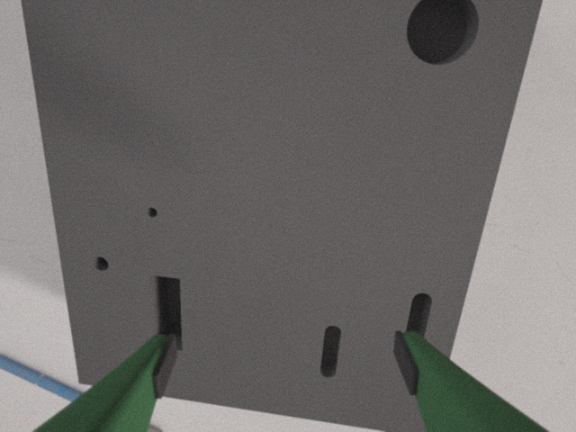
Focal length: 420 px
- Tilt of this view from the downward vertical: 23 degrees
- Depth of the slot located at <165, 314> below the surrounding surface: 0.7 inches
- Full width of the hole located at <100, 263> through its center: 0.3 inches
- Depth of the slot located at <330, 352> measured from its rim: 0.3 inches
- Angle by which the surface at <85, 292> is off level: 0 degrees
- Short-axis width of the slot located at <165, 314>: 0.5 inches
